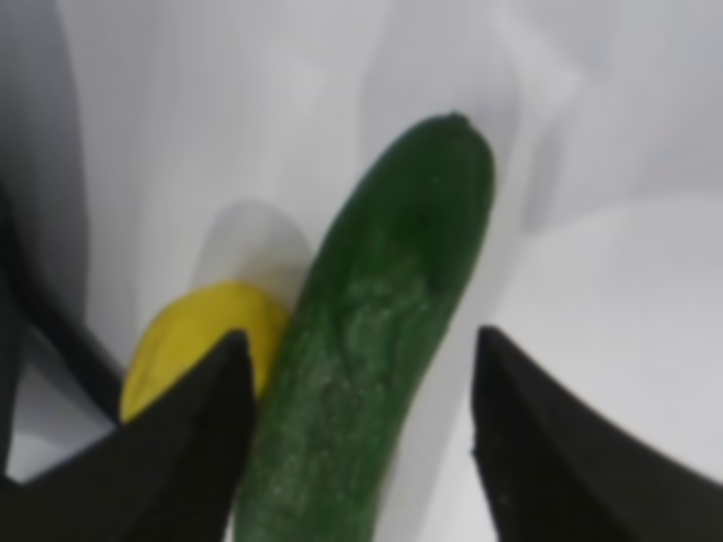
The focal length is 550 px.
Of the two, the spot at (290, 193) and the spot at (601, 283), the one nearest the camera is the spot at (601, 283).
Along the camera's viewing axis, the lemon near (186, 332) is 0.184 m out.
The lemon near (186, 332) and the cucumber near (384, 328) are 0.072 m apart.
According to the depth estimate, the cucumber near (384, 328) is 0.152 m from the camera.
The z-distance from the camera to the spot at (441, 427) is 0.195 m.
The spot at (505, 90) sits 0.163 m from the camera.
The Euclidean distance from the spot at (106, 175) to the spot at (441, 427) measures 0.168 m.
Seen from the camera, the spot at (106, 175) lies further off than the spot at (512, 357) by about 0.132 m.
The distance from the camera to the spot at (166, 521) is 0.070 m.
